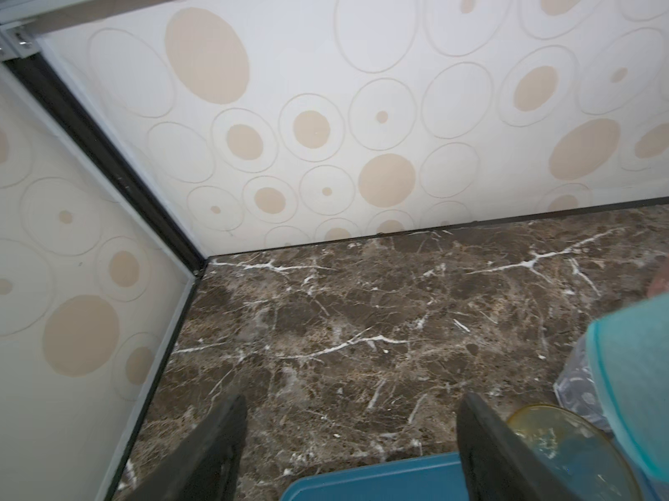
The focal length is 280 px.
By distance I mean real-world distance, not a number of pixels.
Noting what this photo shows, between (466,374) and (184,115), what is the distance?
1.770ft

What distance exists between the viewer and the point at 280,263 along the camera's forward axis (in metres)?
0.57

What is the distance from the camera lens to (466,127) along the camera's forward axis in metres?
0.44

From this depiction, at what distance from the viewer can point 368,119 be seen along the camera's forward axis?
0.44 meters

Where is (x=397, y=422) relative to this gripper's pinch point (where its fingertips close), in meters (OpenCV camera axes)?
(0.075, 0.153, 0.258)

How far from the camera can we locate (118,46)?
1.259 feet

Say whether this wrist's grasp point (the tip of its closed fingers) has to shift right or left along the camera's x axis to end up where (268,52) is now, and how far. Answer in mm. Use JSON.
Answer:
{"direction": "left", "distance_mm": 91}

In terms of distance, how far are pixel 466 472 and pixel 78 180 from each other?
1.910ft

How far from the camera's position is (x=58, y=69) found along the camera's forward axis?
40.3cm

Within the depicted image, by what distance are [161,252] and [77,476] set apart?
33.7 cm

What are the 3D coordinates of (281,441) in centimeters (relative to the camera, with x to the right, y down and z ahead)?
(-6.7, 23.1, 37.0)

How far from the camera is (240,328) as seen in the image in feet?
1.62

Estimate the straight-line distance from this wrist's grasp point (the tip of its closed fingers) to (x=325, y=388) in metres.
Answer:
0.33

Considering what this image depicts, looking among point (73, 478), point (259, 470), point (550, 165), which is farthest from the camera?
point (550, 165)

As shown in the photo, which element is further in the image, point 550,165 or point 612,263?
point 550,165

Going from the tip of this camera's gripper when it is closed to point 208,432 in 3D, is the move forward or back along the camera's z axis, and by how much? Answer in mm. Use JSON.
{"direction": "back", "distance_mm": 17}

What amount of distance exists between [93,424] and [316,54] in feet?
1.91

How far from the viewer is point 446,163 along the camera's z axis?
48.2 cm

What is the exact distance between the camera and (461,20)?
34.5 centimetres

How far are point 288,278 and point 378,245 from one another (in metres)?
0.18

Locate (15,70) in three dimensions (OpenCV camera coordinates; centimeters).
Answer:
(-39.8, -21.1, 37.8)

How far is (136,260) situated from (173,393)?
9.14 inches

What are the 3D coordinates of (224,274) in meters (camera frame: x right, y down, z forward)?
(-0.219, 0.046, 0.582)

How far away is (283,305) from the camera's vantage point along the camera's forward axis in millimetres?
503

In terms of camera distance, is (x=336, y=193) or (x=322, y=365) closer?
(x=322, y=365)

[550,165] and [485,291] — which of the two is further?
[550,165]

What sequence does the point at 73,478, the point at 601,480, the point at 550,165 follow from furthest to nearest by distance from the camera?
1. the point at 550,165
2. the point at 73,478
3. the point at 601,480
